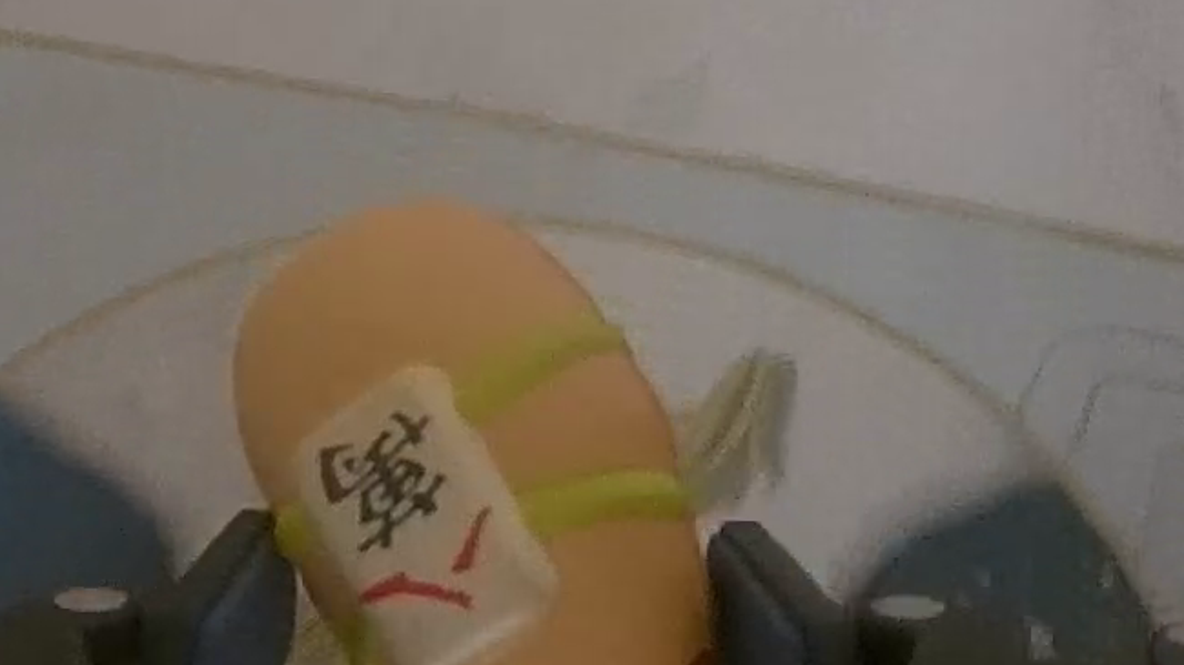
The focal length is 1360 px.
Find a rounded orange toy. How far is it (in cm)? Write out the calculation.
Pixel: (459, 443)
Endpoints: (322, 614), (667, 418)
Span in pixels = √((667 - 322)² + (614 - 418)²) = 397 px
True span ≈ 3.8 cm
Depth = focal length · true span / span in pixels = 1360 · 3.8 / 397 = 13.0 cm
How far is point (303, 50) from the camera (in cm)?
28.4
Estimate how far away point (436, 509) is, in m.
0.120
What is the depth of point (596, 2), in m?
0.289
